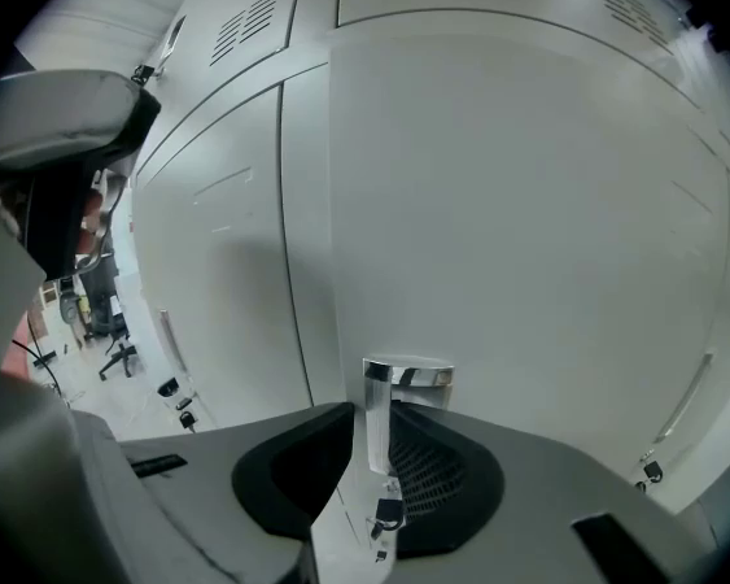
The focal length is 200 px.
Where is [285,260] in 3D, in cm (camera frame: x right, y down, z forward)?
(-4.1, -1.7, 9.9)

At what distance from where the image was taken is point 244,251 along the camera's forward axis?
0.346ft

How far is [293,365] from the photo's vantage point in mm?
117

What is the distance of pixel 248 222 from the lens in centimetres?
9.9

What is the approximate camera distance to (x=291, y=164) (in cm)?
8.3

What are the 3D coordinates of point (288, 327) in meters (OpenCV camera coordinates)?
(-0.045, 0.021, 0.110)

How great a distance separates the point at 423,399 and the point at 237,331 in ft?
0.435

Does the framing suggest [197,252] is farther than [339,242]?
Yes

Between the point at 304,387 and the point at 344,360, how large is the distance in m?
0.040

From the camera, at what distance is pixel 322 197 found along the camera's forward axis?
0.085 metres

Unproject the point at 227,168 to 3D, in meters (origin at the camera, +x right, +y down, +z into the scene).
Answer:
(-0.083, -0.076, 0.095)

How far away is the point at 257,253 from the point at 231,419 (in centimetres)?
21.4

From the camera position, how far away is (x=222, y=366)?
0.487 feet

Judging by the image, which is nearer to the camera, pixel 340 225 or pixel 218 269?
pixel 340 225

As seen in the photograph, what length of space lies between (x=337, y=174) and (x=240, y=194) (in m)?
0.060

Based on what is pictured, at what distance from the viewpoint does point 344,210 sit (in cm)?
8.7

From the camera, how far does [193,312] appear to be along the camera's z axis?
0.466 feet

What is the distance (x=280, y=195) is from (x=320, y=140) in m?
0.033

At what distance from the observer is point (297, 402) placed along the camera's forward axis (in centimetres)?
12.7

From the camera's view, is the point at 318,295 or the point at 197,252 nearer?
the point at 318,295

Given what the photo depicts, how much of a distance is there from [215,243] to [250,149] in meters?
0.064
